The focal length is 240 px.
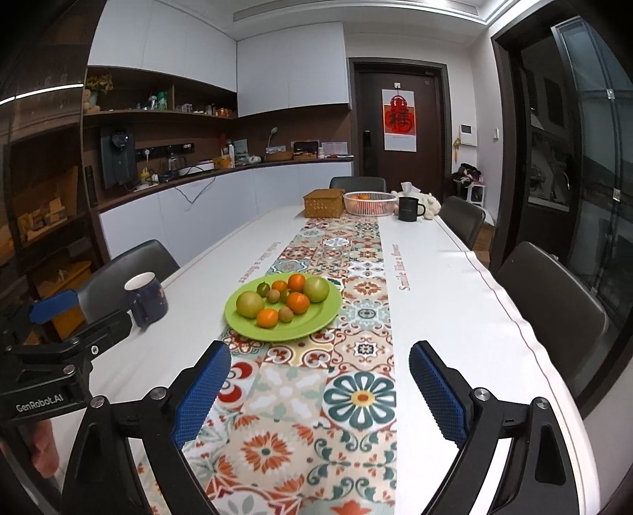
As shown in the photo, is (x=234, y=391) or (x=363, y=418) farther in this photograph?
(x=234, y=391)

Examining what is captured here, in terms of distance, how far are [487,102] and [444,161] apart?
31.21 inches

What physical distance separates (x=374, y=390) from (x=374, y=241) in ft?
1.801

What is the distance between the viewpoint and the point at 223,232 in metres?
1.677

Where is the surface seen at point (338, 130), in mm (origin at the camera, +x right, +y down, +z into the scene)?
(172, -1338, 2026)

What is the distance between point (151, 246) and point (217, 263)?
0.233 metres

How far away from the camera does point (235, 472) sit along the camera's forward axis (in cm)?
18.4

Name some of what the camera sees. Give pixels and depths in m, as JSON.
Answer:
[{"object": "dark blue mug", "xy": [146, 303], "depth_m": 0.401}, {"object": "black mug", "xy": [410, 209], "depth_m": 0.942}, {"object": "woven box", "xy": [323, 203], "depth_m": 1.026}, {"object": "green plate", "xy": [317, 321], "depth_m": 0.395}]

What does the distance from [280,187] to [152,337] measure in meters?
1.946

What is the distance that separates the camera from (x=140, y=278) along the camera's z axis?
432mm

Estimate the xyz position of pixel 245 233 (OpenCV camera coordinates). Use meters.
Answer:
(-0.289, -0.151, 0.913)

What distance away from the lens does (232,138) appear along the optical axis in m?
2.199

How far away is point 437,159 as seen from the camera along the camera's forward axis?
2.120 metres

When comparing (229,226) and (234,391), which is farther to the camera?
(229,226)

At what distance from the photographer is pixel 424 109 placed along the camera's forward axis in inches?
74.97

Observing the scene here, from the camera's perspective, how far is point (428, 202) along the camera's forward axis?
3.379 feet

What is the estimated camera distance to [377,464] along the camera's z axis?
19.2 centimetres

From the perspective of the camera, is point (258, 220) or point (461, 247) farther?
point (258, 220)
